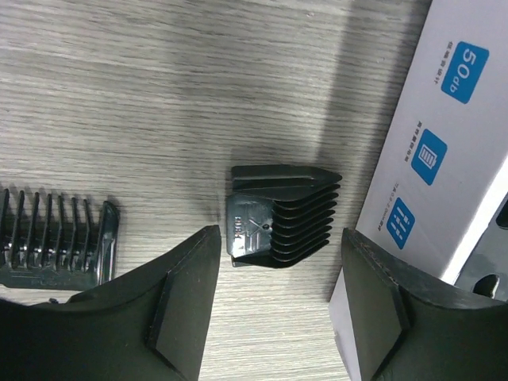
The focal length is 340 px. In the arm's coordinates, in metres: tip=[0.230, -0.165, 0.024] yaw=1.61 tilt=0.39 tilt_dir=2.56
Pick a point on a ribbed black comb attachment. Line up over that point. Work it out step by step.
Ribbed black comb attachment: pixel (29, 257)
Where the gripper would land: (277, 231)
Offset right in the picture ≈ -0.098 m
Offset up in the picture ≈ 0.003 m
Picture right, in the arm's axes = (cos(yaw), sin(yaw)) = (cos(1.61), sin(1.61)) = (-0.039, 0.999)
Picture up, in the arm's axes = (-sin(yaw), cos(yaw)) = (-0.999, -0.039)
Move = offset right * picture right + offset up * picture up = -0.098 * (-0.039, 0.999) + 0.003 * (-0.999, -0.039) = (0.001, -0.098) m
New position = tip + move = (0.230, -0.165) + (0.001, -0.098) = (0.231, -0.263) m
Length of the move = sqrt(0.001^2 + (-0.098)^2) = 0.098 m
Already lined up (within 0.02 m)? 0.098 >= 0.02, so no
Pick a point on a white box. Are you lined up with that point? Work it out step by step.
White box: pixel (504, 51)
Where the gripper would land: (277, 231)
Offset right in the picture ≈ 0.053 m
Offset up in the picture ≈ 0.079 m
Picture right, in the arm's axes = (cos(yaw), sin(yaw)) = (cos(1.61), sin(1.61)) = (-0.039, 0.999)
Picture up, in the arm's axes = (-sin(yaw), cos(yaw)) = (-0.999, -0.039)
Move = offset right * picture right + offset up * picture up = 0.053 * (-0.039, 0.999) + 0.079 * (-0.999, -0.039) = (-0.081, 0.050) m
New position = tip + move = (0.230, -0.165) + (-0.081, 0.050) = (0.149, -0.115) m
Length of the move = sqrt((-0.081)^2 + 0.050^2) = 0.095 m
Lined up (within 0.02 m)? 0.095 >= 0.02, so no
